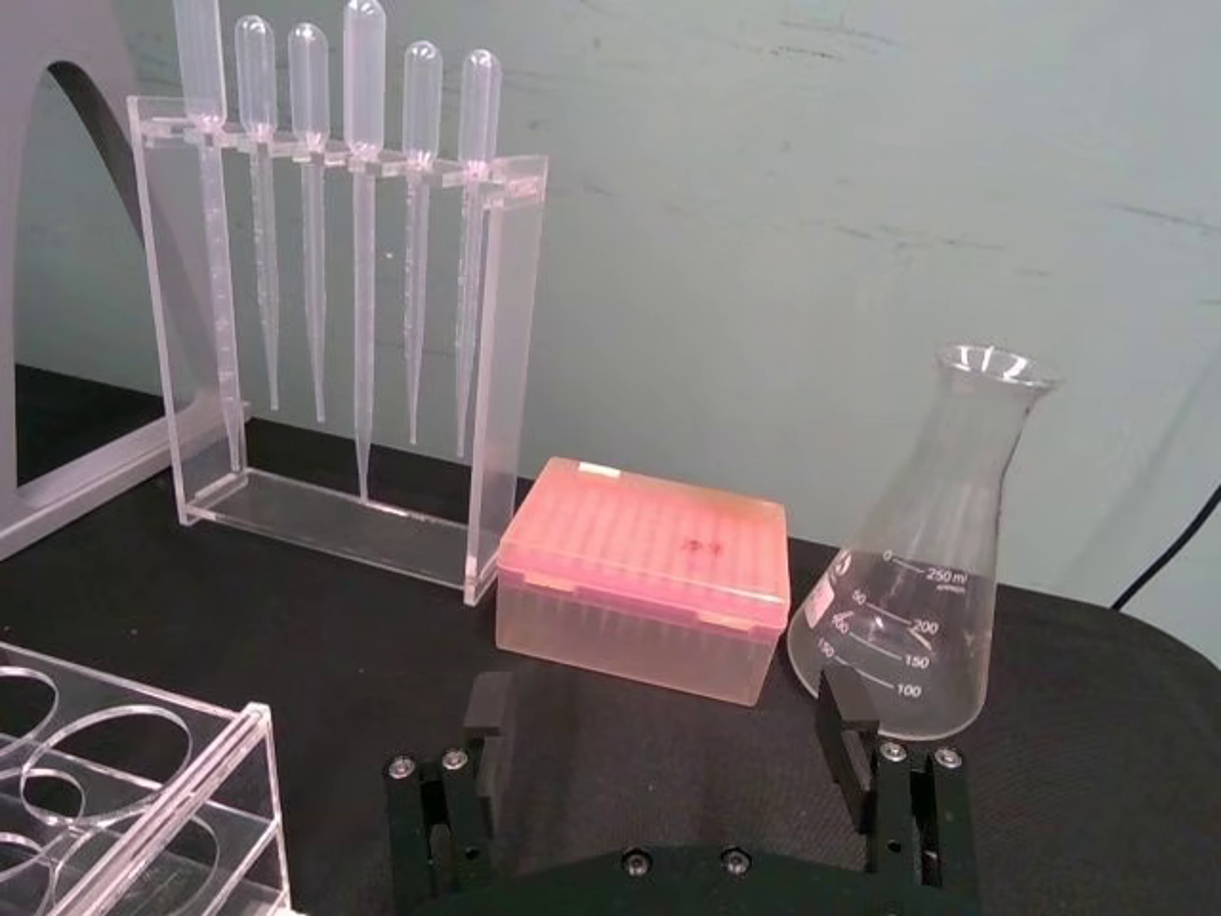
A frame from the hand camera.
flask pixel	(922, 594)
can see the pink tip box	true
